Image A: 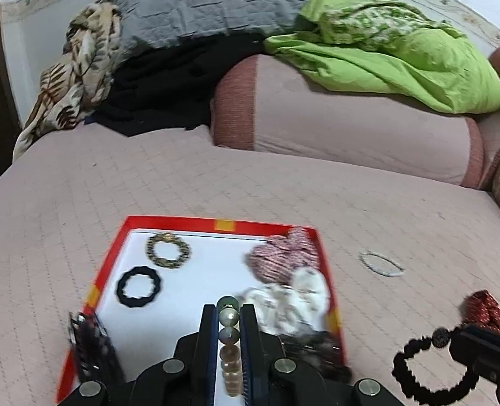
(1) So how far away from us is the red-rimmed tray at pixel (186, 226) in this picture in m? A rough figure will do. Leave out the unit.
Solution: 0.36
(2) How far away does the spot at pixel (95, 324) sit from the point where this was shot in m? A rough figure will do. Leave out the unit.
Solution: 0.20
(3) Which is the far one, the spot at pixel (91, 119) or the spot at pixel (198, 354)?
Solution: spot at pixel (91, 119)
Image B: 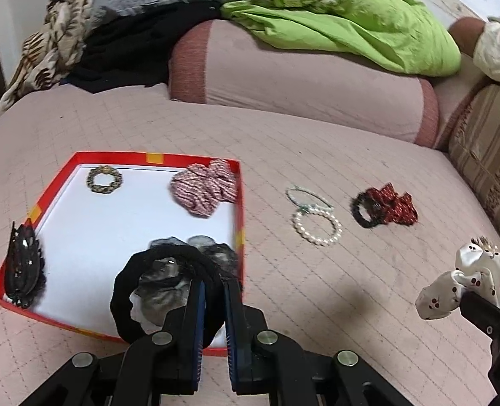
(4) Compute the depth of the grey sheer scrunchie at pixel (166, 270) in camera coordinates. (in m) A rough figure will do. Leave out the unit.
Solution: 0.21
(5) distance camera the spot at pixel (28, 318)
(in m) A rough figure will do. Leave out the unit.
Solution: 0.17
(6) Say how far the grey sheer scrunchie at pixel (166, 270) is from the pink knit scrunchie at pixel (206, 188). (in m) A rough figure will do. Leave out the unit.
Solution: 0.13
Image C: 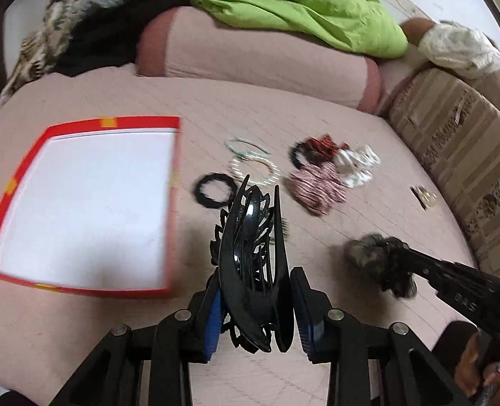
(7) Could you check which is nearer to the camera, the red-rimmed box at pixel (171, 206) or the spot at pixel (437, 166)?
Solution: red-rimmed box at pixel (171, 206)
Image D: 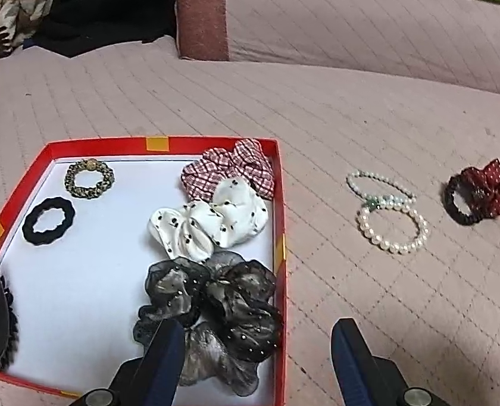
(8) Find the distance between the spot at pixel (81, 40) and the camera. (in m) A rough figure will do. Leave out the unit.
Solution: 0.61
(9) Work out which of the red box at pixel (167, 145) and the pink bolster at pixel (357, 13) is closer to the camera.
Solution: red box
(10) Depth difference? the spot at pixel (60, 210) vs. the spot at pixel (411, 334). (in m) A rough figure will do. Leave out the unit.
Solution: 0.08
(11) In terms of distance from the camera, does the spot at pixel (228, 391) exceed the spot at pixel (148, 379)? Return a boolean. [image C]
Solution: True
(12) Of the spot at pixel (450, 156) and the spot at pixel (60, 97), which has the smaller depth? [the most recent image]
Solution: spot at pixel (450, 156)
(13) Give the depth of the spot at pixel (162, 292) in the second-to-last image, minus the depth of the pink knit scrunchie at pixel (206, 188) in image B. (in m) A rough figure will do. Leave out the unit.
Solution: -0.15
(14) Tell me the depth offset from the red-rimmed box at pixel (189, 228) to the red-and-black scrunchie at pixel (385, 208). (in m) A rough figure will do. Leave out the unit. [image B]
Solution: 0.07
